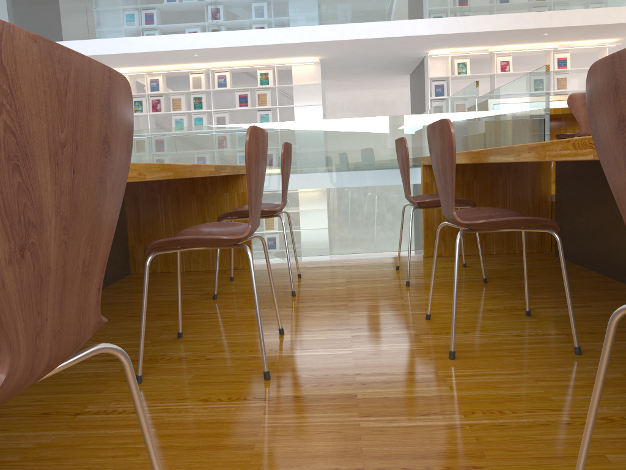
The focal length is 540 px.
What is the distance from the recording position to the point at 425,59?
8970mm

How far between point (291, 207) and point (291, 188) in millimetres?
114

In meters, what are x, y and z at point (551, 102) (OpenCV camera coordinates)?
(2.12, -1.18, 4.82)

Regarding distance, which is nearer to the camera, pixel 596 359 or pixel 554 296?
pixel 596 359

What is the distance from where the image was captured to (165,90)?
9.18m

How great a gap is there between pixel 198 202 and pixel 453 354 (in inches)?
78.1

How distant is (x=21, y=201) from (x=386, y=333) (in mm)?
1521

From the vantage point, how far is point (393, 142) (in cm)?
326

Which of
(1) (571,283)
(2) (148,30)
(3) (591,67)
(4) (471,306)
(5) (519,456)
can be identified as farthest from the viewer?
(2) (148,30)

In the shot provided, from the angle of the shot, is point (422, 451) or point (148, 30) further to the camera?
point (148, 30)

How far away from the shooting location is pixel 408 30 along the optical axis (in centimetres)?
758

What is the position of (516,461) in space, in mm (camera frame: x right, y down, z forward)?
(386, 429, 1026)

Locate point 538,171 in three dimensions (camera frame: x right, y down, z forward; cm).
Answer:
(134, -38, 320)

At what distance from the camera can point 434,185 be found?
10.6 feet

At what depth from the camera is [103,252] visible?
63cm

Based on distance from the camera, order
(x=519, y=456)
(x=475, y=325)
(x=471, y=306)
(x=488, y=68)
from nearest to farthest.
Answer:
1. (x=519, y=456)
2. (x=475, y=325)
3. (x=471, y=306)
4. (x=488, y=68)

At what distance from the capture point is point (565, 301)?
2138 millimetres

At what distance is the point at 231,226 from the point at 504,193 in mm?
2007

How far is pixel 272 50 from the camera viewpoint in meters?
8.07

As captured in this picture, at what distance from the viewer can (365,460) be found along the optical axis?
3.46ft

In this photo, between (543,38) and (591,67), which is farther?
(543,38)

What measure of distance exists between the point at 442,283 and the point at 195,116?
24.0 ft

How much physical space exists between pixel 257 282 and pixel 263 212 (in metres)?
0.49
